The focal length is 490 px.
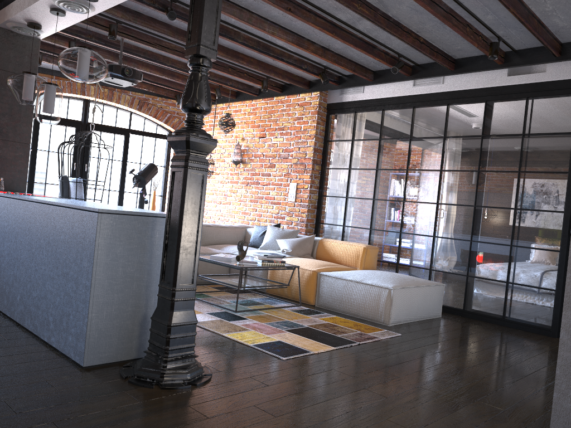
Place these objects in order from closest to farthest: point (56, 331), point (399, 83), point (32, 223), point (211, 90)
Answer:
point (56, 331), point (32, 223), point (399, 83), point (211, 90)

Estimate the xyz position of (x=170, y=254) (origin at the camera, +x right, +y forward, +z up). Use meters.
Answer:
(-0.60, 2.59, -0.19)

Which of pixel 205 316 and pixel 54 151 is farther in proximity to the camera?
pixel 54 151

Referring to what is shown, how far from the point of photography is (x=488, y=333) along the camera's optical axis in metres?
4.54

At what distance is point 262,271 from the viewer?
5501 millimetres

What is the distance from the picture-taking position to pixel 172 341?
8.32ft

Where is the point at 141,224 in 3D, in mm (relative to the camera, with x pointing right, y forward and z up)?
(-798, 2738, -42)

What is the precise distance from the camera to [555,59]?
15.0 feet

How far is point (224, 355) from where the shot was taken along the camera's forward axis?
10.1ft

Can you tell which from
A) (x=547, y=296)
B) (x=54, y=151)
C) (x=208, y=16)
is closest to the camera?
(x=208, y=16)

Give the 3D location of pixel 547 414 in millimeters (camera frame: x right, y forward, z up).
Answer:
(1379, 2604, -1042)

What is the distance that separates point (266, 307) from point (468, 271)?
2.24m

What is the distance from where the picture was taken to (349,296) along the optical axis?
469cm

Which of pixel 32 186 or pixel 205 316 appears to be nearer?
pixel 205 316

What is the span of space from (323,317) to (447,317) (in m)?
1.53

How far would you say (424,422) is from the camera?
2333 millimetres

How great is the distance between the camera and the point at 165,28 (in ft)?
16.6

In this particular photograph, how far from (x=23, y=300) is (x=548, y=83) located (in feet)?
16.1

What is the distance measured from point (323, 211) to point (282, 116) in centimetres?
152

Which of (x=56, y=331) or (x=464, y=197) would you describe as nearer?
(x=56, y=331)

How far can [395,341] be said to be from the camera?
3858 millimetres

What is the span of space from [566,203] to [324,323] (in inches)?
101

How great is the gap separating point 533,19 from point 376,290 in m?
2.61
